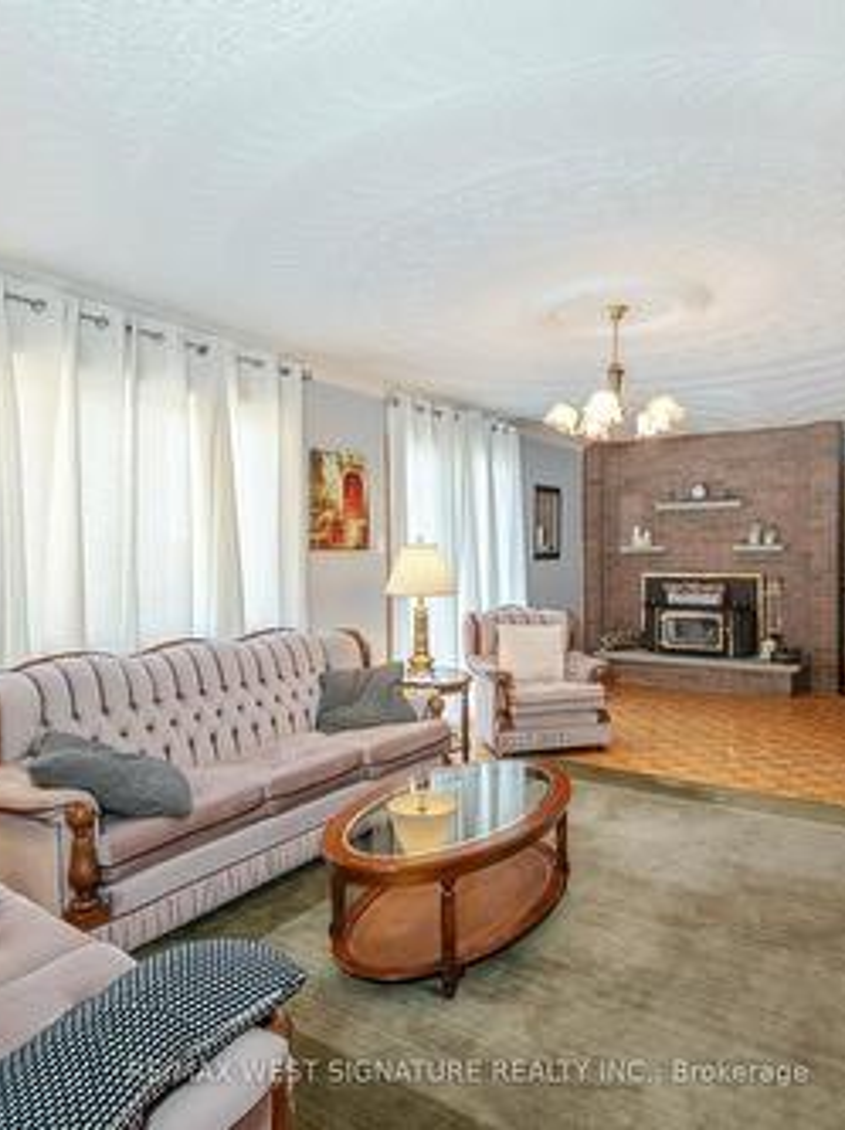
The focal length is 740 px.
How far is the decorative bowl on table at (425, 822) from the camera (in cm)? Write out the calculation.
Edge pixels: (387, 810), (456, 810)
Real size ≈ 24.8 cm
Apparent size = 456 - 387 = 69 px
Depth = focal length · real size / apparent size = 740 · 24.8 / 69 = 266.0 cm
